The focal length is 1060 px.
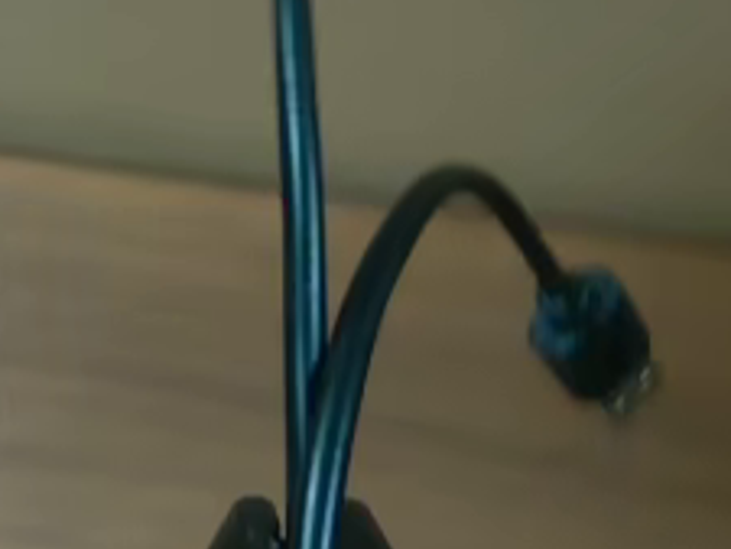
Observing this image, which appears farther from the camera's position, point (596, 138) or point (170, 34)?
point (596, 138)

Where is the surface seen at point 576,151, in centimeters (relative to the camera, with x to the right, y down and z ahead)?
(9.3, -5.5, 46.9)

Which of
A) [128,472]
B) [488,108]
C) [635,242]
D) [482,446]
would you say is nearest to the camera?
[128,472]

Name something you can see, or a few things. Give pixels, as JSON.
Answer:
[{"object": "looping black cable", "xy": [297, 69]}]

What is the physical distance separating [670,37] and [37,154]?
0.274 m

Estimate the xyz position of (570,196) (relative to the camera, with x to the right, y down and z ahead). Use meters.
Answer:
(0.094, -0.037, 0.491)

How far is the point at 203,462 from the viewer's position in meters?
0.396

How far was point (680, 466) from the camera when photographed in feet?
1.407

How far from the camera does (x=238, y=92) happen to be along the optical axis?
0.447 m

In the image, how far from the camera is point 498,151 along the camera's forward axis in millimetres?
471

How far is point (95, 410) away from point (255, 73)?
152 mm

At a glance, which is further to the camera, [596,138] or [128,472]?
[596,138]

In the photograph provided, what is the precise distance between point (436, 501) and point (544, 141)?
164 millimetres

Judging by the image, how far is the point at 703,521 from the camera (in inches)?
16.44

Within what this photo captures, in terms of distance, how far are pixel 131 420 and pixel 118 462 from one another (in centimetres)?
1.7

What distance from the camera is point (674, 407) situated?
0.442m

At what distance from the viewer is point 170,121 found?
46.1 centimetres

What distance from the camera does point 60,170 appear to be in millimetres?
455
